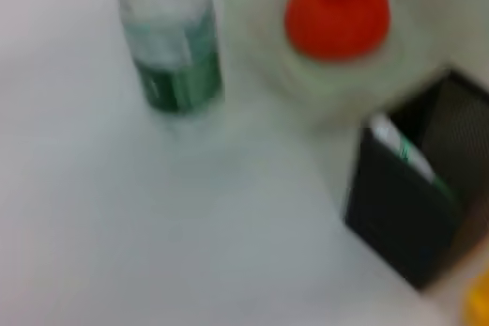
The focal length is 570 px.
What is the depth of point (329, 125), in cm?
45.5
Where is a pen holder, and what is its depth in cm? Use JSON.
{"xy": [439, 190], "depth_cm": 27.8}
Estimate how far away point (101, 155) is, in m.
0.440
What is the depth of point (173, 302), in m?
0.363
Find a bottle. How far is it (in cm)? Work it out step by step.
Pixel: (168, 40)
Edge pixels: (121, 19), (213, 10)
Apparent span = sqrt((213 - 121)^2 + (19 - 10)^2) = 92 px
Actual span: about 5.8 cm
Depth = focal length * actual span / apparent span = 570 * 5.8 / 92 = 35.9 cm
